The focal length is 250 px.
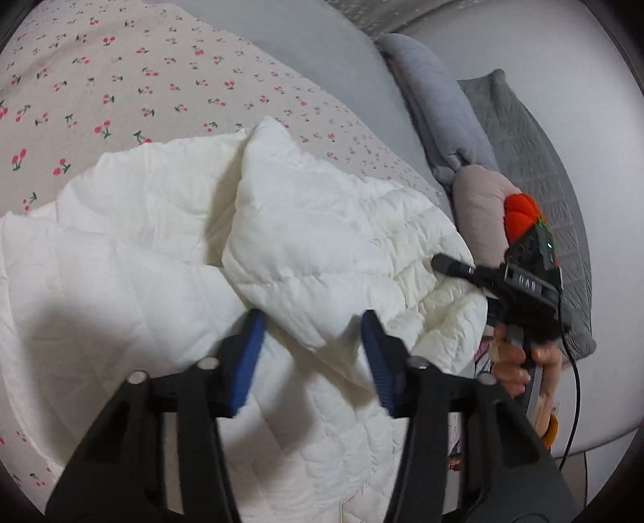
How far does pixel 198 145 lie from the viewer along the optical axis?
128mm

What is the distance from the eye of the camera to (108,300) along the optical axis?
7.2 cm

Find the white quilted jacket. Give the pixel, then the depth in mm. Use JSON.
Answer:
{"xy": [160, 262], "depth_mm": 93}

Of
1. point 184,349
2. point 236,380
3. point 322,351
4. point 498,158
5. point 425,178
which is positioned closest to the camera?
point 236,380

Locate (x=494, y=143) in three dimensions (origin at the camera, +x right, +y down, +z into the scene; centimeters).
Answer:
(102.5, -63.2, 101.7)

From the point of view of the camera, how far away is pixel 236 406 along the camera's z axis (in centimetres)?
6.1

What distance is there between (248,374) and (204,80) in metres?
0.248

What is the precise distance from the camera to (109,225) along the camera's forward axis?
8.4 cm

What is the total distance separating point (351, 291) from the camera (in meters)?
0.120

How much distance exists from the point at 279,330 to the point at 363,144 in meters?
0.357

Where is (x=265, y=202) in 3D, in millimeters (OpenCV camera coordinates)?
(-22, -25, 114)

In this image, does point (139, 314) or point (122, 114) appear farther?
point (122, 114)

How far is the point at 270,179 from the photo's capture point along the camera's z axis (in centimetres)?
12.3

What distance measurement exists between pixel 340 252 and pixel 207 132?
14.8cm

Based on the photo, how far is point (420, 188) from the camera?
524 mm

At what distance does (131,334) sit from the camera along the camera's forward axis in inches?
3.05

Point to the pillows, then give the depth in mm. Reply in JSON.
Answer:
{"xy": [438, 105], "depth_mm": 664}

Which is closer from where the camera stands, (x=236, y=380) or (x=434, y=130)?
(x=236, y=380)

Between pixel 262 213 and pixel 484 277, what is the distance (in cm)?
19.6

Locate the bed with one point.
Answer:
(314, 31)

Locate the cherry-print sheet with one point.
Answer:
[120, 81]
